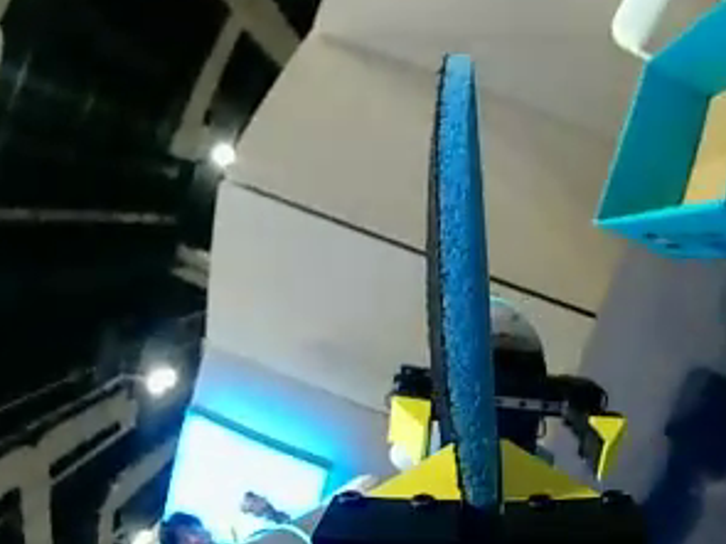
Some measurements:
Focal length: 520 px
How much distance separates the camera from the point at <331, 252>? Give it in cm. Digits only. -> 181.6
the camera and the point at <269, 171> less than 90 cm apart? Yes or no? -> no
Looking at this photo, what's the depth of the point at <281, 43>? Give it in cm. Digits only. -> 550.4
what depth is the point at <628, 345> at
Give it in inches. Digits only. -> 30.3
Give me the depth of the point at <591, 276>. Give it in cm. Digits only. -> 170.2
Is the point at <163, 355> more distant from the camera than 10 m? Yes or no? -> no
